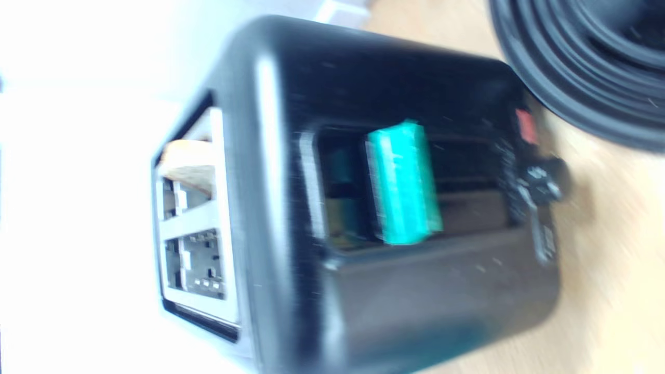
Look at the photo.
- From the camera, how far is the spot at pixel <661, 92>, in cm?
- about 28.7 centimeters
